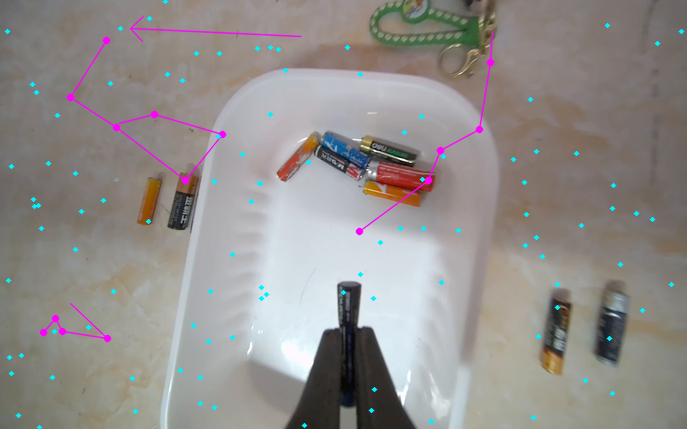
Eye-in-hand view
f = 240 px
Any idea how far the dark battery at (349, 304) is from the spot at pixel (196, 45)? I'd say 28.1 cm.
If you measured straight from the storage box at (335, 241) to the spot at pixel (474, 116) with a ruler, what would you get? About 12.4 cm apart.
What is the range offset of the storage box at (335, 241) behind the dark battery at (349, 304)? The storage box at (335, 241) sits 10.5 cm further back.
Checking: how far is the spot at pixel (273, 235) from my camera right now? The camera is 20.8 cm from the spot at pixel (273, 235).
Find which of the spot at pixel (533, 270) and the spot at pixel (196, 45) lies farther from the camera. My answer is the spot at pixel (196, 45).
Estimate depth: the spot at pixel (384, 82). The camera is 13.3 cm from the spot at pixel (384, 82).
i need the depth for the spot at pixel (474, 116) Roughly 11.9 cm from the viewpoint.
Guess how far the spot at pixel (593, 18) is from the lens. Estimated at 16.8 cm.
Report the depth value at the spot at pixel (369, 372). Maybe 7.3 cm.
